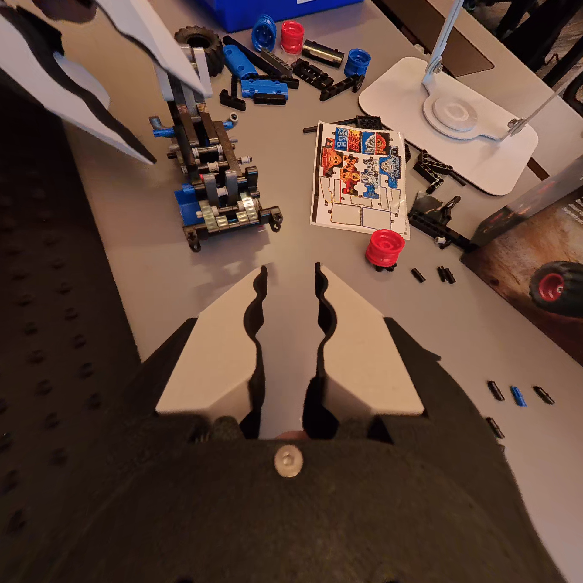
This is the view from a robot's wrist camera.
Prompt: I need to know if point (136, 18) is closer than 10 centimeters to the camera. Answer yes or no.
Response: no

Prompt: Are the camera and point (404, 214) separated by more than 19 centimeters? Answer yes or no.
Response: yes

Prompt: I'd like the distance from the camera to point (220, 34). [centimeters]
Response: 33.4

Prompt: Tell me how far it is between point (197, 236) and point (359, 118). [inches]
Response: 10.3

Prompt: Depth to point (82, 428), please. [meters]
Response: 0.151

